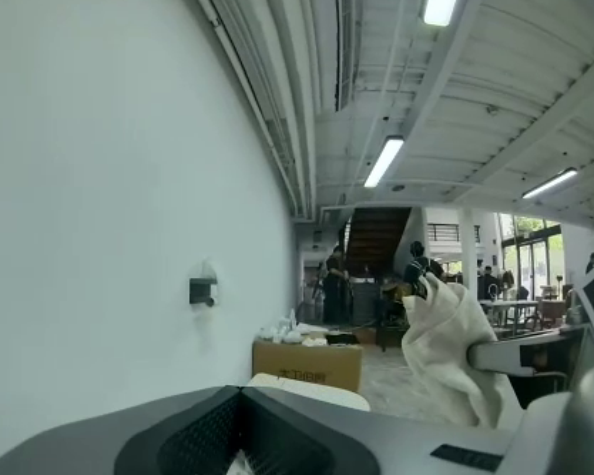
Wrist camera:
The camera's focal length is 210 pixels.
Where along the depth axis is the point at (332, 348), counting from the camera in centimeters?
Answer:
about 153 centimetres
What's the depth to the point at (76, 154) in centimeters?
Answer:
about 33 centimetres
is the point at (356, 223) behind the point at (234, 281) depth-wise
Answer:
yes
Work out how far the point at (275, 117) is from the camera's viewpoint. In centimeters, please.
Answer:
about 209 centimetres
Camera distance of the point at (332, 197) in centimeters?
Answer:
about 468 centimetres
Checking: how far is the point at (261, 116) from my camera right now in centimeters?
Answer:
about 185 centimetres
